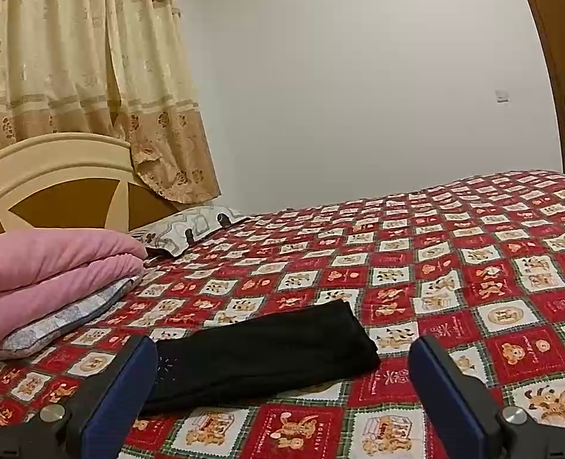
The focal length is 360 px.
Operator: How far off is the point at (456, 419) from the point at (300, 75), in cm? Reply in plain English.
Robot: The direct distance between the point at (300, 75) and the point at (456, 419) works out to 260.9 cm.
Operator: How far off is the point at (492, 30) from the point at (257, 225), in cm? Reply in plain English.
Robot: The direct distance between the point at (257, 225) and the point at (492, 30) works out to 219.5 cm.
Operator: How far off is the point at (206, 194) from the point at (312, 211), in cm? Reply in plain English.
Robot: The direct distance between the point at (312, 211) and the point at (206, 194) works out to 77.5 cm.
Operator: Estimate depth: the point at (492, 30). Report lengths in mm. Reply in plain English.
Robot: From the viewpoint of this photo, the point at (492, 30) is 1984 mm away.
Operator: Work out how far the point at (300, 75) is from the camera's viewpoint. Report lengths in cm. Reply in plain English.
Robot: The depth of the point at (300, 75) is 242.3 cm.
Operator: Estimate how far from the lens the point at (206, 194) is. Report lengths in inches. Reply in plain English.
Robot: The camera is separated from the point at (206, 194) by 81.5 in.
